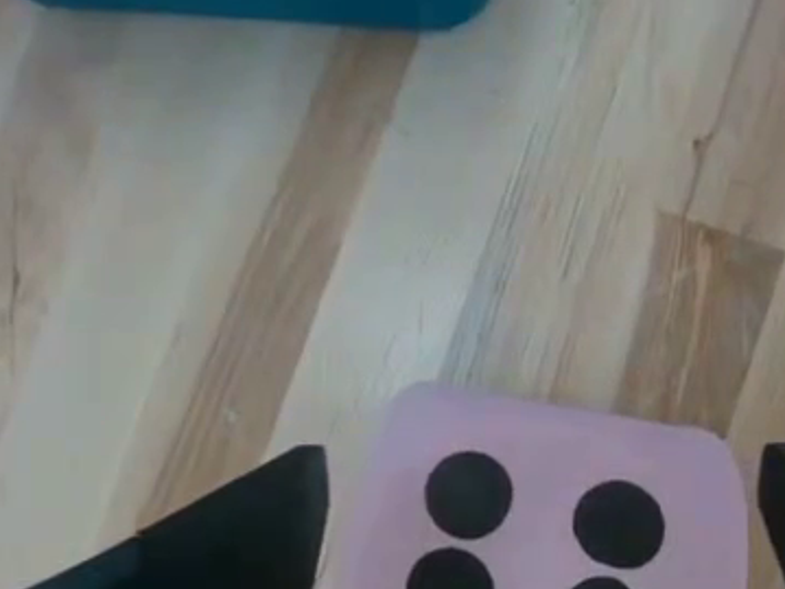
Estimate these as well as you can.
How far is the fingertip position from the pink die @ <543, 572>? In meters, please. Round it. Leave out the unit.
0.03
